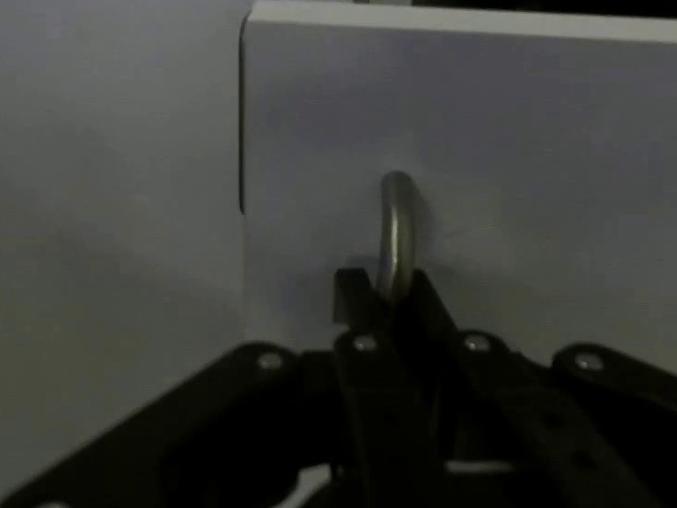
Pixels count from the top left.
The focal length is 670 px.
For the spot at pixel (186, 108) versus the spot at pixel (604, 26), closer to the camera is the spot at pixel (604, 26).
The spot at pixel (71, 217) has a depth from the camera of forty-six centimetres.
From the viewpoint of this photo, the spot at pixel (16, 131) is forty-four centimetres away.
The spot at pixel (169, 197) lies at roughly forty-two centimetres from the camera.
